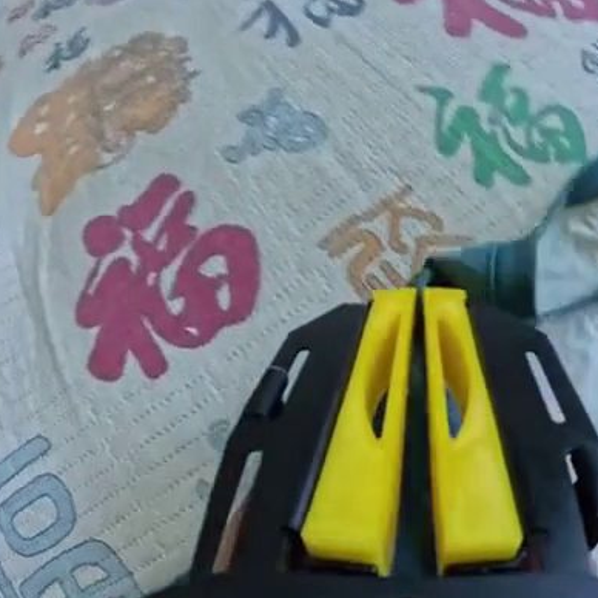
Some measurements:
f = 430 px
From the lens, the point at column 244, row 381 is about 25.0 centimetres away.
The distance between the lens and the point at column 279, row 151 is 30.4 centimetres.
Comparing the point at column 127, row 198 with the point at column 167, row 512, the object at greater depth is the point at column 127, row 198.
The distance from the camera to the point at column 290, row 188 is 29.0 centimetres.
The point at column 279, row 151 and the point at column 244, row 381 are 16.2 centimetres apart.
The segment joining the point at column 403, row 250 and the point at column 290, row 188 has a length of 9.0 centimetres.
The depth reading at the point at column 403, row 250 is 25.6 centimetres.
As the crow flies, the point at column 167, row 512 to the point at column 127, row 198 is 21.8 centimetres.
